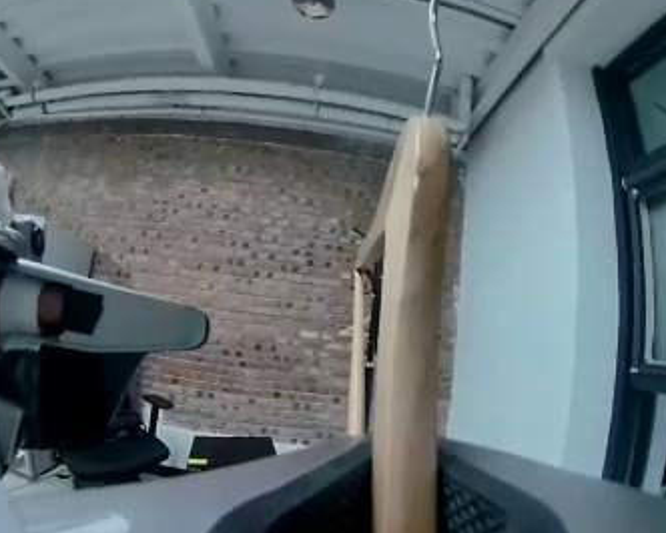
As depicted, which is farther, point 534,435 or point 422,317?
point 534,435

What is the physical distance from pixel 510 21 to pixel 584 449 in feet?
6.914

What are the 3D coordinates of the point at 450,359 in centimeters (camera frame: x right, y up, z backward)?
(77.1, -62.6, -185.7)

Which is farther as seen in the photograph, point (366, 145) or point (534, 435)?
point (366, 145)

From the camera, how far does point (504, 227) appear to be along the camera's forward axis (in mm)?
1441

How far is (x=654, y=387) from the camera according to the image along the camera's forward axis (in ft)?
2.071

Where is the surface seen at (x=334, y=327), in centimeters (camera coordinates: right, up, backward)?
(0.1, -38.6, -190.7)

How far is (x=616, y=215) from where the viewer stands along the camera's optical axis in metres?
0.891

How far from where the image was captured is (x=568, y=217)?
3.089ft

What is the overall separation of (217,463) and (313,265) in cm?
124.0

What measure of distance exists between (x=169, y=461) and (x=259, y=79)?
274.1 centimetres

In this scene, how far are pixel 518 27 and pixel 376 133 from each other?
1095 mm

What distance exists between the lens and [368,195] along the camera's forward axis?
2066mm

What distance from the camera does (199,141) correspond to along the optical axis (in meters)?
2.146

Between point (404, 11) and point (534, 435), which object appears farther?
point (404, 11)

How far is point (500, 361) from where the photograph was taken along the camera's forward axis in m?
1.293

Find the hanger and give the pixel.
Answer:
(406, 363)

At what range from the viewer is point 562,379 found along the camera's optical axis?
841mm
